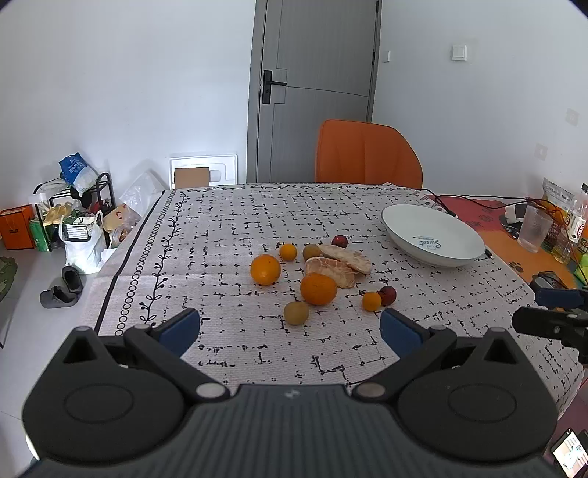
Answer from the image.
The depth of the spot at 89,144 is 56 inches.
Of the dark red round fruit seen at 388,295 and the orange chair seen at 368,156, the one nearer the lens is the dark red round fruit.
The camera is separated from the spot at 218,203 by 22 inches.
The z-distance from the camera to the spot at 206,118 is 63 inches.
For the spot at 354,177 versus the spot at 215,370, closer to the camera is the spot at 215,370.
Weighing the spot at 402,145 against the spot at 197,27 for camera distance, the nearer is the spot at 402,145.
